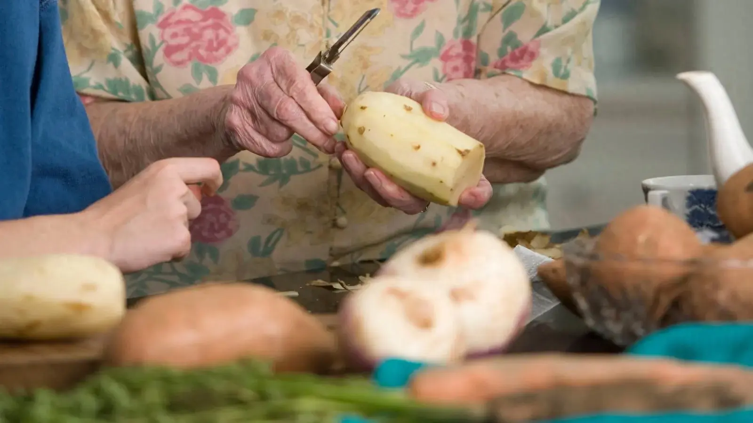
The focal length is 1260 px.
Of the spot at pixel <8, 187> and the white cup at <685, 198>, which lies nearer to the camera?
Looks like the white cup at <685, 198>.

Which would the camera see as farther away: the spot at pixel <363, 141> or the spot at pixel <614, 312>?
The spot at pixel <363, 141> is more distant.

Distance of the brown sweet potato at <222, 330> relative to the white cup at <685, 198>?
About 42.5 centimetres.

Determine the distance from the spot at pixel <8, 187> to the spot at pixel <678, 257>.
It's about 68.9 centimetres.

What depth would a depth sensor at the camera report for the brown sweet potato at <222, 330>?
Maybe 74.1 centimetres.

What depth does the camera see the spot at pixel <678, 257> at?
Around 80.1 centimetres.

